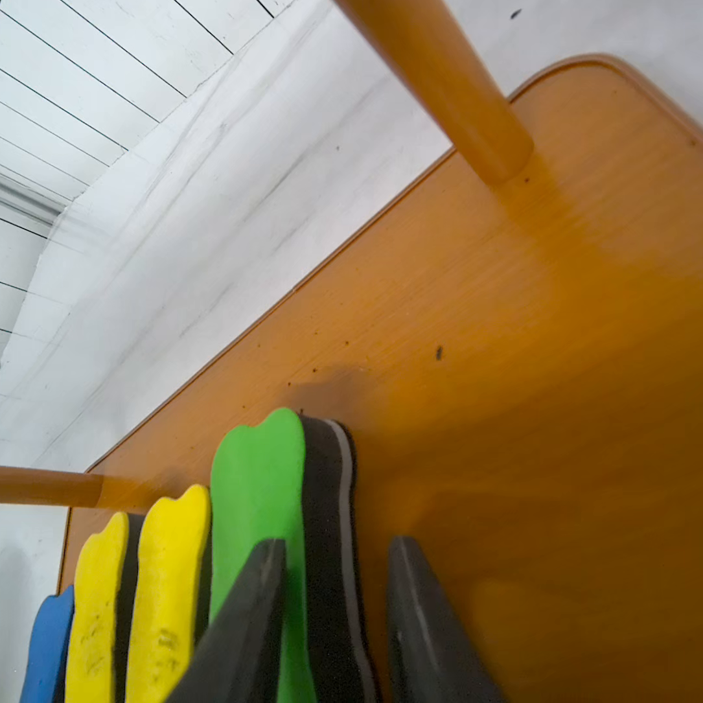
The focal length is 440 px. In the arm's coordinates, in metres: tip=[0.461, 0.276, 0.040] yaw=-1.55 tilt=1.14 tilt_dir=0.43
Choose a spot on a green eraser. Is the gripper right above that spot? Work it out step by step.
Green eraser: at (255, 497)
Spot straight below the gripper: (339, 563)
Gap right in the image ≈ -0.020 m
Gap up in the image ≈ 0.013 m
Image right, in the arm's axes = (cos(yaw), sin(yaw)) = (cos(-1.55), sin(-1.55)) = (0.021, -1.000)
Image up, in the arm's axes = (-sin(yaw), cos(yaw)) = (1.000, 0.021)
Move = gap right × image right + gap up × image up = -0.020 × (0.021, -1.000) + 0.013 × (1.000, 0.021) = (0.013, 0.020) m
New position = tip + move = (0.461, 0.276) + (0.013, 0.020) = (0.474, 0.296) m
Distance to move = √(0.013² + 0.020²) = 0.024 m
Lined up (within 0.02 m)? 0.024 ≥ 0.02, so no
